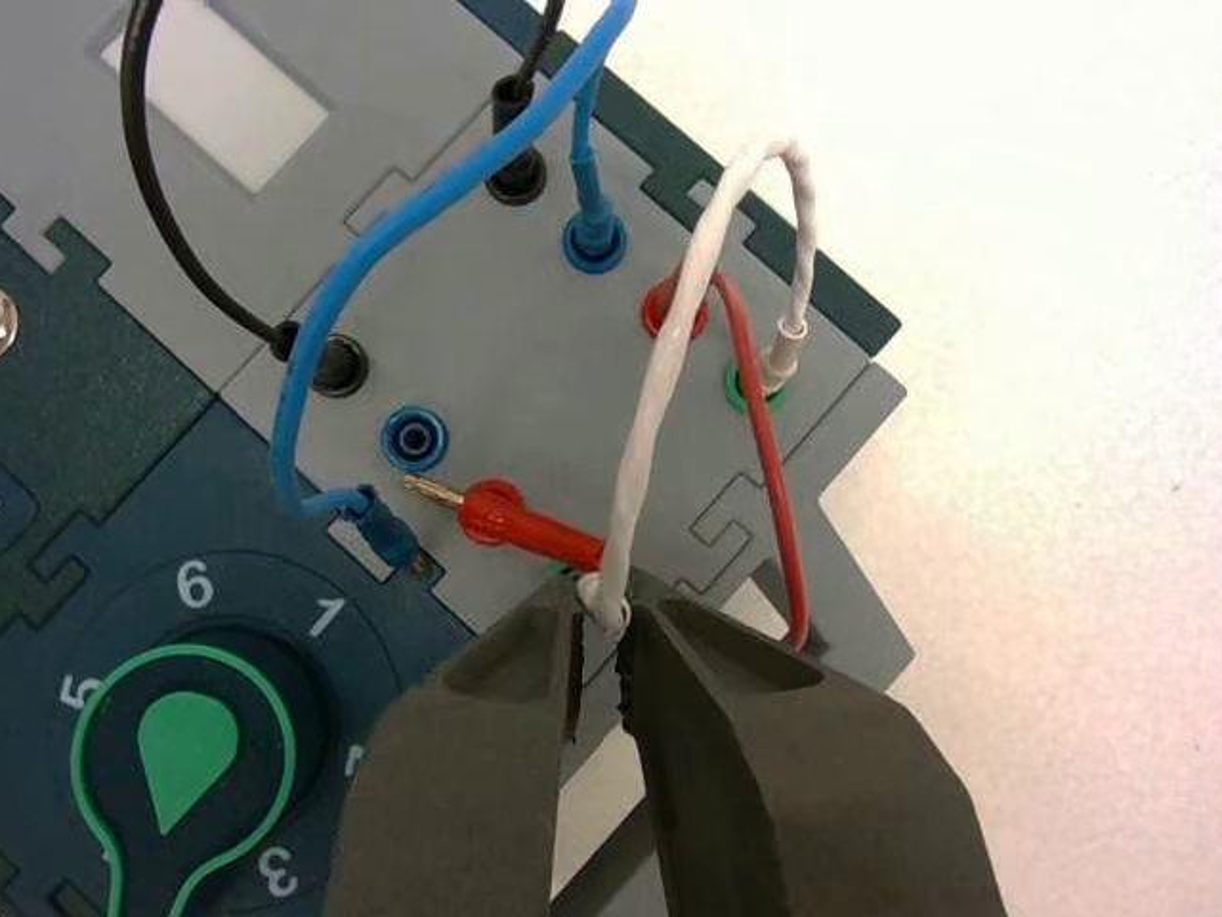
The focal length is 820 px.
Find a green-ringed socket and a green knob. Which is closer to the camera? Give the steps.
Green-ringed socket: pixel (737, 394), depth ≈ 16.9 cm
Green knob: pixel (189, 757), depth ≈ 14.7 cm
Depths: 14.7 < 16.9
Closer to the camera: green knob
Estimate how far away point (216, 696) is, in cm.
14.9
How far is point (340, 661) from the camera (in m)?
0.17
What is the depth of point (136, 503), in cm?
17.2
